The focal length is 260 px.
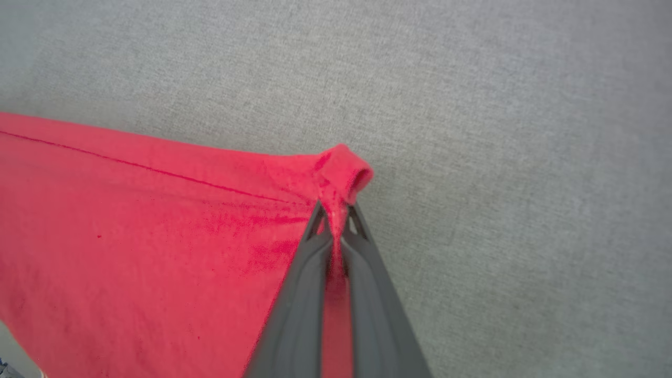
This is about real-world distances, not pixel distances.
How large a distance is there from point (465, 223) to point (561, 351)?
8.6 centimetres

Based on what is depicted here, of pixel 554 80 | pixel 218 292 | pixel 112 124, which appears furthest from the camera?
pixel 112 124

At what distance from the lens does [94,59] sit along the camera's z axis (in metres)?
0.20

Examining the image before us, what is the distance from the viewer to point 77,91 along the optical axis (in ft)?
0.66

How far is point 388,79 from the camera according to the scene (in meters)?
0.17

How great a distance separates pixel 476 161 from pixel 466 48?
0.08 meters

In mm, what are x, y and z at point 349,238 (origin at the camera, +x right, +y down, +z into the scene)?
(5, 16, 82)

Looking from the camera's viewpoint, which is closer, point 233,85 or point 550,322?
point 550,322

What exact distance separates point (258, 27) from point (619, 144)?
25.3cm

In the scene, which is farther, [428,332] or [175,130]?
[175,130]

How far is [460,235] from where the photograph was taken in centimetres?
14.7

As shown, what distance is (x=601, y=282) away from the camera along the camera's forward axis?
136mm

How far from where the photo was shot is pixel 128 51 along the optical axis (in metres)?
0.20

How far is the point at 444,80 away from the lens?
0.17 meters

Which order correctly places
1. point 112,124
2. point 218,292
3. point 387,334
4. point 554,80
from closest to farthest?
point 387,334
point 218,292
point 554,80
point 112,124

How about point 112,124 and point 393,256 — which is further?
point 112,124

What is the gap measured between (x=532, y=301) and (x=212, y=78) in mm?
249

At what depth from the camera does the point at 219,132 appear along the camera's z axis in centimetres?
17.6

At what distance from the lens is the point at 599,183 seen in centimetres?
14.5

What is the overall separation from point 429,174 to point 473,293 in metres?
0.07

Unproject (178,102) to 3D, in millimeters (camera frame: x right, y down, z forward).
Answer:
(-114, -62, 185)

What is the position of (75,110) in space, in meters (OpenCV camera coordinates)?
(-0.209, -0.062, 0.196)

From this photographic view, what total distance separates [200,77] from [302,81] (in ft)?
0.26
